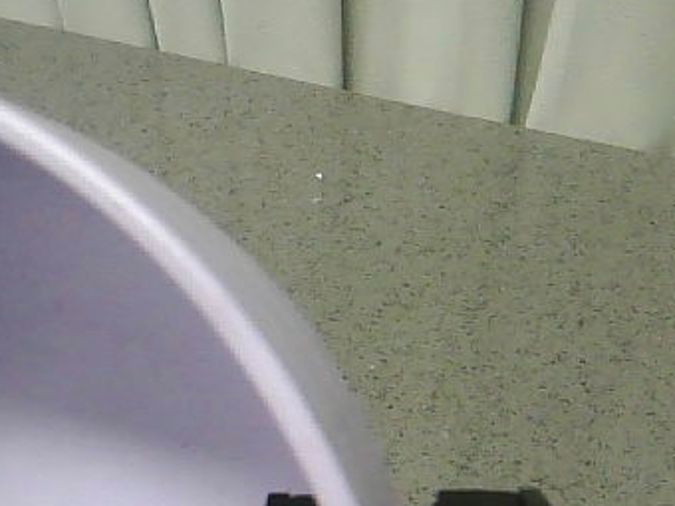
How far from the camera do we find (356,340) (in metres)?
0.55

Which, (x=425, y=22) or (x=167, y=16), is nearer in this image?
(x=425, y=22)

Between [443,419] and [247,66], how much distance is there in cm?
37.7

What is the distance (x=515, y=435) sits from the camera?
491 millimetres

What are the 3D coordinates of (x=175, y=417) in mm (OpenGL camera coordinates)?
(-23, -24, -144)

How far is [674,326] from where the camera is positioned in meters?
0.55

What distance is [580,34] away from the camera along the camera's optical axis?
655 millimetres

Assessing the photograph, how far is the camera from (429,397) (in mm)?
512

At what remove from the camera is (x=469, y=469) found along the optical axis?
47.5cm

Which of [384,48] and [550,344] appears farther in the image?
[384,48]

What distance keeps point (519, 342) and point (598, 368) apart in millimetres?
46

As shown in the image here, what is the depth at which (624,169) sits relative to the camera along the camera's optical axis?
0.67 metres

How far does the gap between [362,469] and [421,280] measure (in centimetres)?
49.4

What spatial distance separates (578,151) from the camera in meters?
0.69

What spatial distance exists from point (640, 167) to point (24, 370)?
58.6 centimetres

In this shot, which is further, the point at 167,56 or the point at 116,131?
the point at 167,56

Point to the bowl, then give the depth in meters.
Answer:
(6, 453), 0.157 meters

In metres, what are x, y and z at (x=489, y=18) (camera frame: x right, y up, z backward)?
(0.104, 0.159, -0.675)
